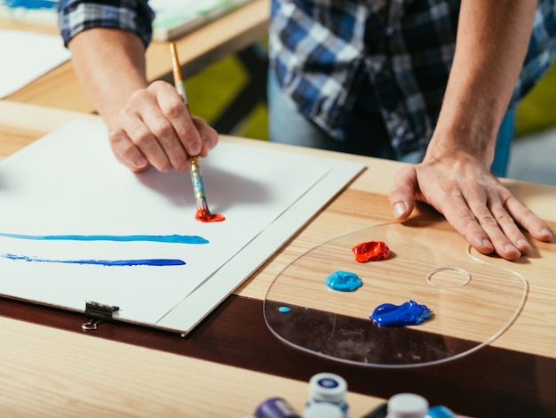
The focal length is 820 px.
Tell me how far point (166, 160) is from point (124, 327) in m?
0.35

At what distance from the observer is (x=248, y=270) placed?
35.2 inches

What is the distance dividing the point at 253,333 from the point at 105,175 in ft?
1.46

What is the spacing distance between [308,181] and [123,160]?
0.26m

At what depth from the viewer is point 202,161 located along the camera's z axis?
3.91 feet

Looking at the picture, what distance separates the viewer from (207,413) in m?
0.68

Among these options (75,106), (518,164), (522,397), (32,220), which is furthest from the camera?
(518,164)

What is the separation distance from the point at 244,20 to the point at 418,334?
3.79 ft

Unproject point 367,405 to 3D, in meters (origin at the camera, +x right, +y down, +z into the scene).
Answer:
(0.07, 0.16, 0.68)

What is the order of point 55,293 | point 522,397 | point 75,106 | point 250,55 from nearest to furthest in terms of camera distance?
point 522,397
point 55,293
point 75,106
point 250,55

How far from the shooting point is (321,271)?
2.93 ft

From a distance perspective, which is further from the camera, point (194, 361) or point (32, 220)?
point (32, 220)

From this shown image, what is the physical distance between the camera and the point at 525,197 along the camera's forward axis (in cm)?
107

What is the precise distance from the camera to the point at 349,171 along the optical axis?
114cm

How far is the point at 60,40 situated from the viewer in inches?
67.7

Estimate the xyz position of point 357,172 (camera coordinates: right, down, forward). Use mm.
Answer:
(110, -51, 1141)

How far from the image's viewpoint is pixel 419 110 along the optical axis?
1.43 meters

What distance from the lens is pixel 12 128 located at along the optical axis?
132cm

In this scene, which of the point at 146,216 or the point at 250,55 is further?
the point at 250,55

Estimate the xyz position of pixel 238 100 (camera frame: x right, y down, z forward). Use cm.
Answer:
(-13, -35, 269)

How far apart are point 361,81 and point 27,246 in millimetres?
693

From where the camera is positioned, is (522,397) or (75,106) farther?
(75,106)

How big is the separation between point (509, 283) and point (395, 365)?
200mm
